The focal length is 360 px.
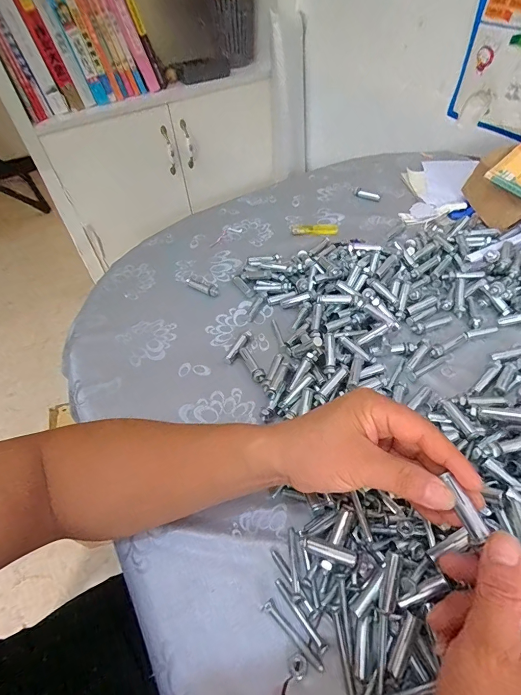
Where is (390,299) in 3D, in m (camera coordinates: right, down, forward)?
(0.167, -0.062, 0.461)

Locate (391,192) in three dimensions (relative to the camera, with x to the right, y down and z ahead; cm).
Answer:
(24.3, -28.8, 66.7)

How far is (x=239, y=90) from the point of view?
1.14m

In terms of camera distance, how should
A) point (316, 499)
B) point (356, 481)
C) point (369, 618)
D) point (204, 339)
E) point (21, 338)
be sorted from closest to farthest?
point (356, 481)
point (369, 618)
point (316, 499)
point (204, 339)
point (21, 338)

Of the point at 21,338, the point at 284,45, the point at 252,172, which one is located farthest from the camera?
the point at 21,338

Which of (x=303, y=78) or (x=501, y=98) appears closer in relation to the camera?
(x=501, y=98)

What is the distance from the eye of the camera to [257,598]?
0.944 feet

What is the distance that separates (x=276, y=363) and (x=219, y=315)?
0.392 ft

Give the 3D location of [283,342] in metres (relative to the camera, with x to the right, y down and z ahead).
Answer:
(0.028, -0.006, 0.450)

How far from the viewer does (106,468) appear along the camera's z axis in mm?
281

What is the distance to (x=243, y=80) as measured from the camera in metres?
1.13

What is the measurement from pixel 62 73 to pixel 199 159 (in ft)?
1.43

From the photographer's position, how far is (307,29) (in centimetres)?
106.6

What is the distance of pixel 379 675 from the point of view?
24.7 centimetres

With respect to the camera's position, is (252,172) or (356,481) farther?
(252,172)

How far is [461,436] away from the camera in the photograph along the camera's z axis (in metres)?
0.35

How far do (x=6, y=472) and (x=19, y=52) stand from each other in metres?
0.99

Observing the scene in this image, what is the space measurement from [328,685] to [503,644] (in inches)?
5.48

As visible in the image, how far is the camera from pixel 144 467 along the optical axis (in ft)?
0.92

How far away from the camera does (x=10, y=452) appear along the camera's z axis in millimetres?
292

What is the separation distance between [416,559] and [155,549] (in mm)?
217

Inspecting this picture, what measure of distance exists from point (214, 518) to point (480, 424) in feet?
0.91

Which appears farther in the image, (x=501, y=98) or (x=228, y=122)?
(x=228, y=122)
